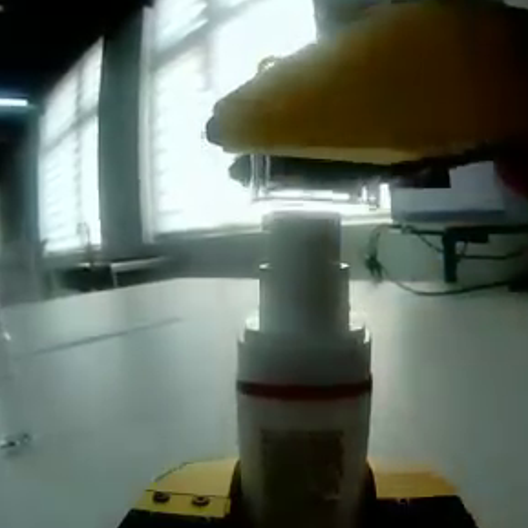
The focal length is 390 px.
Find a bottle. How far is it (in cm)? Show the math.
Pixel: (304, 353)
Opposite edges: (238, 411), (368, 411)
Size in the image = 368 − 238 = 130 px
Physical size ≈ 2.7 cm
Distance from the camera = focal length × physical size ÷ size in the image = 390 × 2.7 ÷ 130 = 8.1 cm
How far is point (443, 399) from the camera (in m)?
0.234
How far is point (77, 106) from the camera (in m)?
2.854
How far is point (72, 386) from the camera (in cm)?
30.0
